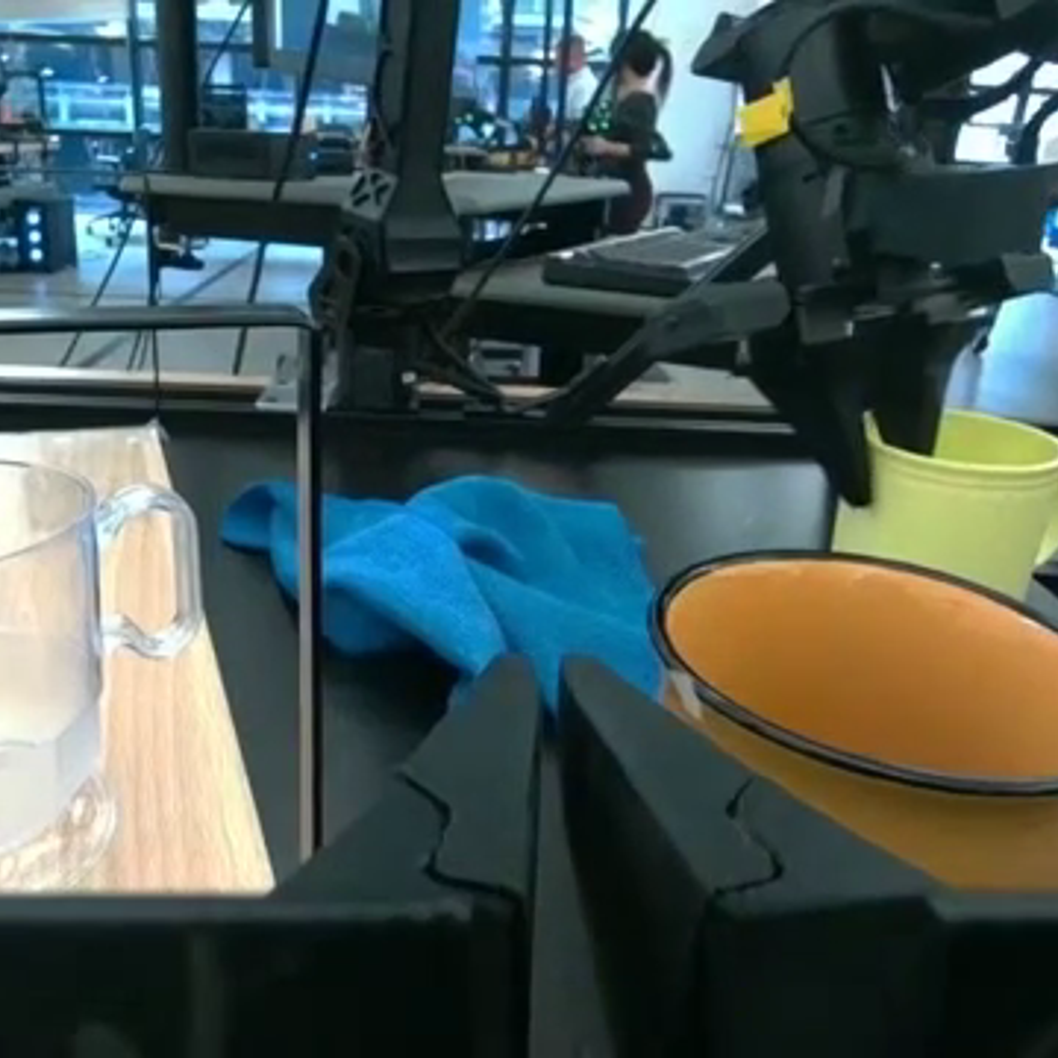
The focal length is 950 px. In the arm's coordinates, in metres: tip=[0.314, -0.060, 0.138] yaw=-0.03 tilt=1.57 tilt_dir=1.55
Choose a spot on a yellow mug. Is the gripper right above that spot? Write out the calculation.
Yellow mug: pixel (971, 512)
Going straight down, the gripper lands: below the image
Gap right in the image ≈ 0.201 m
Gap up in the image ≈ 0.274 m
Image right, in the arm's axes = (cos(yaw), sin(yaw)) = (cos(-0.03), sin(-0.03)) = (1.000, -0.030)
Image up, in the arm's axes = (-sin(yaw), cos(yaw)) = (0.030, 1.000)
Move = gap right × image right + gap up × image up = 0.201 × (1.000, -0.030) + 0.274 × (0.030, 1.000) = (0.209, 0.268) m
Goal = tip + move = (0.314, -0.060) + (0.209, 0.268) = (0.523, 0.208) m
Distance to move = √(0.209² + 0.268²) = 0.340 m
Lined up (within 0.02 m)? 0.340 ≥ 0.02, so no
